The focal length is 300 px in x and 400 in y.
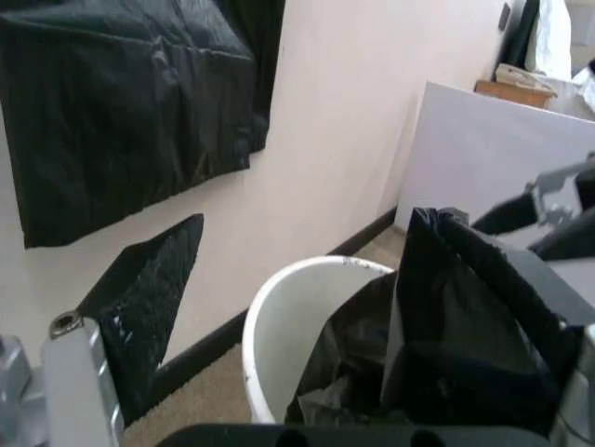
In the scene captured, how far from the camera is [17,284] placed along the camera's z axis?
31.8cm

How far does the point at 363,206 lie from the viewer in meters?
0.990

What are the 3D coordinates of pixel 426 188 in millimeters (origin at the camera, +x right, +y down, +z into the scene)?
(472, -99, 1096)

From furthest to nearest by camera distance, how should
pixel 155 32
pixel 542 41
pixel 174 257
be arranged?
pixel 542 41
pixel 155 32
pixel 174 257

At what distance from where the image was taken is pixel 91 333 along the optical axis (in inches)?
2.65

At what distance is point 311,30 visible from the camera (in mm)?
562

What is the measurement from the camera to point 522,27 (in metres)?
1.782

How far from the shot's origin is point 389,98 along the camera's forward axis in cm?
89.9

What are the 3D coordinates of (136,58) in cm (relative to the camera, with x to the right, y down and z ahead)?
(-14.9, -11.6, 27.6)

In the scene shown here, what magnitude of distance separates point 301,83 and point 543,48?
1.920 metres

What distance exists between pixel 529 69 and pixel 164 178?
7.249 ft

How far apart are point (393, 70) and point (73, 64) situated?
825 mm

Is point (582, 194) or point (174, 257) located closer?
point (174, 257)

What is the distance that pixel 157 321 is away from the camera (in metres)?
0.091

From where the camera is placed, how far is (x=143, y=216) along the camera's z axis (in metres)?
0.407

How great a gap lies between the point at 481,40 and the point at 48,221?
1.839m

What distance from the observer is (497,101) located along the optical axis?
907mm

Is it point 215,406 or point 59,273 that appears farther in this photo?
point 215,406

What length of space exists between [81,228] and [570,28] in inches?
102.36

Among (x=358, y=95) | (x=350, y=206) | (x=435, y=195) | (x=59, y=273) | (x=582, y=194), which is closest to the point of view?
(x=582, y=194)

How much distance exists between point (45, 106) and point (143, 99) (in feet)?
0.283

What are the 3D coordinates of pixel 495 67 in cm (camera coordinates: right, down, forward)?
(133.3, -78.8, 200.0)

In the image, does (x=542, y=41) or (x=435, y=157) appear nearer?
(x=435, y=157)
